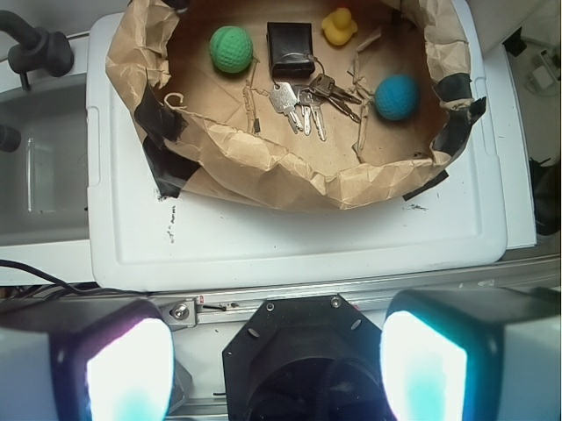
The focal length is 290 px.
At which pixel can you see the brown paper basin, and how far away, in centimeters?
(262, 171), 17.6 centimeters

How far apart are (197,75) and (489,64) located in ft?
1.014

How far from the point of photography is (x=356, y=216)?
280 mm

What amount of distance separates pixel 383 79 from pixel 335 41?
6.1 centimetres

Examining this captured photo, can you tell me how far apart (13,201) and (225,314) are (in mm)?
257

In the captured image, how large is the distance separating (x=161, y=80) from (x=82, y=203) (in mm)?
163

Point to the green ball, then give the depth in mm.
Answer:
(230, 49), 257 mm

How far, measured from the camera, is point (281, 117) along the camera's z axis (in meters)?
0.287

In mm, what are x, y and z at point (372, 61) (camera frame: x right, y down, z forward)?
(107, -154, 284)

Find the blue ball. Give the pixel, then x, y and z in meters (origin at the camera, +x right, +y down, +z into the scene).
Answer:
(395,97), at (0.115, -0.105, 0.254)

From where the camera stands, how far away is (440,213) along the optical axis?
0.914 feet

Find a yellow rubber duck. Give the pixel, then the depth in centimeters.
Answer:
(340,25), 26.8 centimeters

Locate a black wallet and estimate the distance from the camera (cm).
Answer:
[290,46], 26.7 cm

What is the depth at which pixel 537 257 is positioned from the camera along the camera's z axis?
0.274 m

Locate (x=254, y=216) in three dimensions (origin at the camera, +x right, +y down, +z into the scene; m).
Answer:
(-0.012, 0.001, 0.281)

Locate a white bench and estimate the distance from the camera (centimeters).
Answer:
[290,237], 28.0 centimeters

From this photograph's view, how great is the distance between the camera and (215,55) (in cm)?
26.4

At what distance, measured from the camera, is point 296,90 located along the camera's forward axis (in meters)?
0.285

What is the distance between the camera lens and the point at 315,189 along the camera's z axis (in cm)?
17.5

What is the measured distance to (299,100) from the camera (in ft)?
0.936
